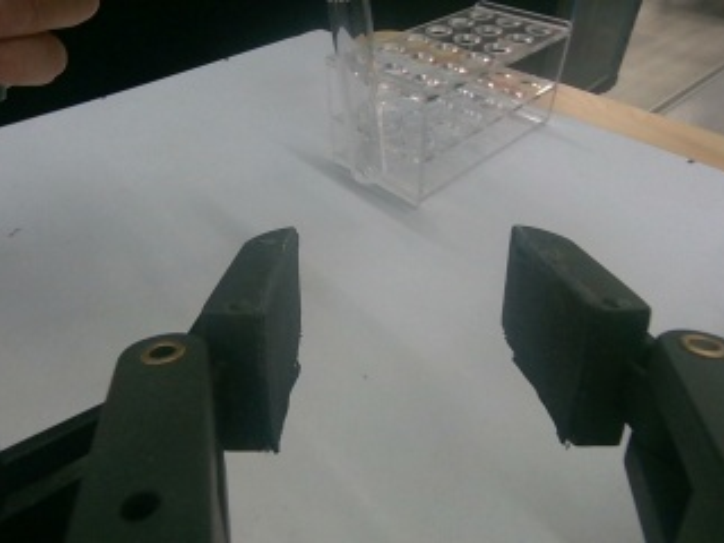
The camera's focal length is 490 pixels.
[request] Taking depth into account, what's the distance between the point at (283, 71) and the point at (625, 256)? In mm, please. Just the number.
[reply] 347
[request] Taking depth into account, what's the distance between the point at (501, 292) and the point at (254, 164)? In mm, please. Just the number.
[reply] 195
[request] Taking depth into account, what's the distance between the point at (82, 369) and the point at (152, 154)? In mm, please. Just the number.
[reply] 187
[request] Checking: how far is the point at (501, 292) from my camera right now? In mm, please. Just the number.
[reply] 251
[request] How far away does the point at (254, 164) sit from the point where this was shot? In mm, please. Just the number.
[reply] 346
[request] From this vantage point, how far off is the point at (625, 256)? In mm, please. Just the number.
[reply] 268
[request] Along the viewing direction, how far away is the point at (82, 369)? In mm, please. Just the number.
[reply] 222
